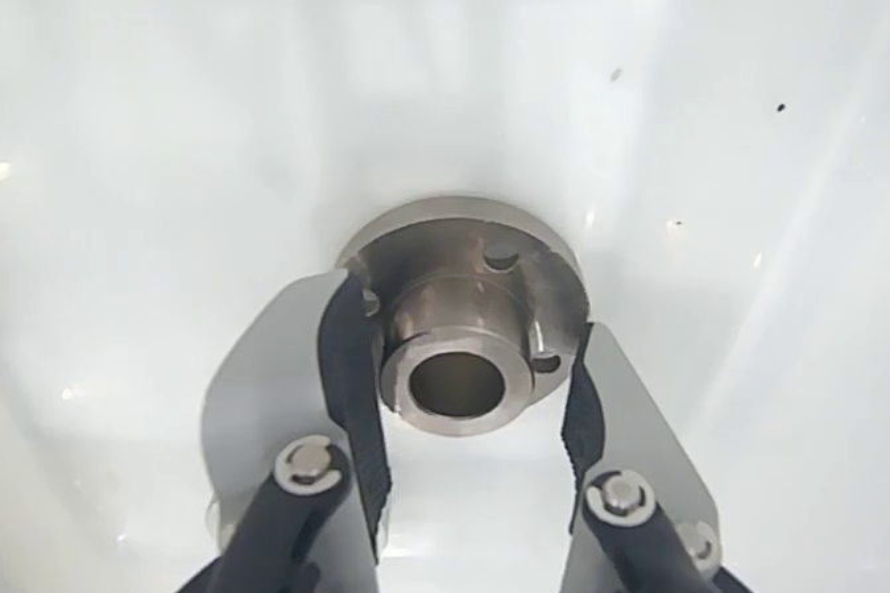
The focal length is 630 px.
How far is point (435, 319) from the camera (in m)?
0.120
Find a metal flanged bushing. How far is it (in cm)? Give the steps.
Position in the image: (459, 331)
Endpoints: (435, 198), (508, 423)
Size in pixels = √((508 − 435)² + (423 − 198)²) = 237 px
Real size ≈ 4.8 cm
Distance = focal length × real size ÷ size in pixels = 630 × 4.8 ÷ 237 = 12.8 cm
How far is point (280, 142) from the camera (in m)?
0.115
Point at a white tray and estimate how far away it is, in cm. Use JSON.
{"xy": [828, 36], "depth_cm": 10.2}
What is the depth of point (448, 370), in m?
0.127
